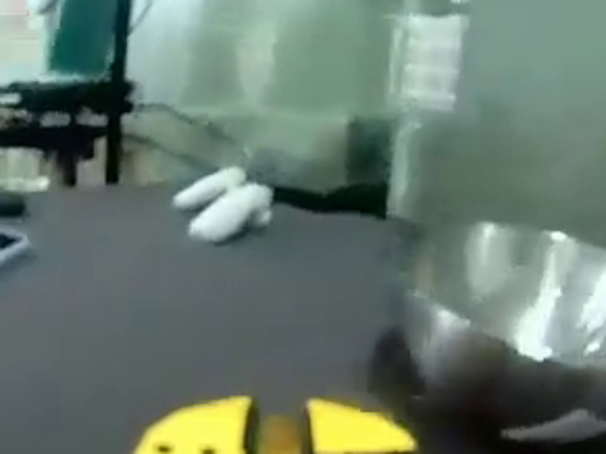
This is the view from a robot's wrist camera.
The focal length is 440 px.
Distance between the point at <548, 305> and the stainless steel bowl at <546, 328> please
Close to 1.8 centimeters.
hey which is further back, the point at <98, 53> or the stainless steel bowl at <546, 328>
I think the point at <98, 53>.
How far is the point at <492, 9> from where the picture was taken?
About 51.6 centimeters.
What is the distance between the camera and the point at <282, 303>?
Somewhere near 36.8 centimeters.
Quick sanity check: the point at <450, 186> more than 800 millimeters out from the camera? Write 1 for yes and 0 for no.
0
